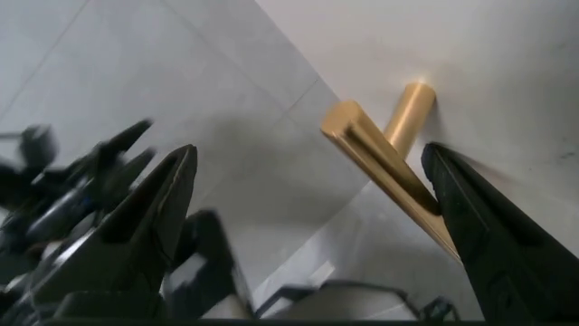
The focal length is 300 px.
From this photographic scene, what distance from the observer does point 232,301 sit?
45.7cm

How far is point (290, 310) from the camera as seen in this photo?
74.6 centimetres

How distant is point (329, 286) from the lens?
76.3 cm

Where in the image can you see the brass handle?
[389,172]

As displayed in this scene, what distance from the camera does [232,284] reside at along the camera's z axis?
0.478 m
